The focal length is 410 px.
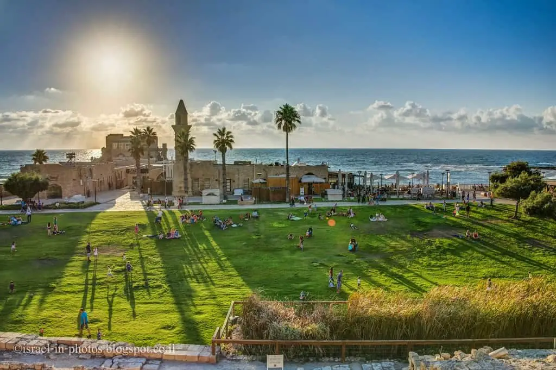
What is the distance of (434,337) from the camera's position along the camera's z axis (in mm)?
14398

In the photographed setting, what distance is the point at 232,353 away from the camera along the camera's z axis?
536 inches

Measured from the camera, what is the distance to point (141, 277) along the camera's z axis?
22.7 metres

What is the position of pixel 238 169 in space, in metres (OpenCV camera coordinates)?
(-5.14, -2.06, 53.22)

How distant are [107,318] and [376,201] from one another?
32.6 m

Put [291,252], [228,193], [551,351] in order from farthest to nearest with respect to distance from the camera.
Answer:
[228,193] > [291,252] > [551,351]

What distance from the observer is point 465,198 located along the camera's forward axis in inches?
1763

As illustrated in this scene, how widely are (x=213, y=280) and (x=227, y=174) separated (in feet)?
105

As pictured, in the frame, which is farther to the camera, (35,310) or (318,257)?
(318,257)

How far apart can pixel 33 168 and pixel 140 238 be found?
27706mm

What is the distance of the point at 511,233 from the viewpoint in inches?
1247

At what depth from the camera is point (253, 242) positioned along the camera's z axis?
97.8 ft

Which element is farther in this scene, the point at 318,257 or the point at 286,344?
the point at 318,257

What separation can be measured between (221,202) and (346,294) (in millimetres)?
27460

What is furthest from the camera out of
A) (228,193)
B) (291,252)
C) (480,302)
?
(228,193)

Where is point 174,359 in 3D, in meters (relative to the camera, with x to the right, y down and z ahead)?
(-3.31, 5.56, 12.97)

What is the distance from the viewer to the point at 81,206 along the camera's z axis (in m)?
42.6

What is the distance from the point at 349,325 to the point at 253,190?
34183mm

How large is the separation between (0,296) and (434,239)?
27399 mm

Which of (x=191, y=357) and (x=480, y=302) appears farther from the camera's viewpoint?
(x=480, y=302)

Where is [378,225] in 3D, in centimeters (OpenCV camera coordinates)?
(849, 339, 3438)

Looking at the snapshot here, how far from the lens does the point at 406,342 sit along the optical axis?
1266 cm

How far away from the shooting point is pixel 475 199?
45.2m
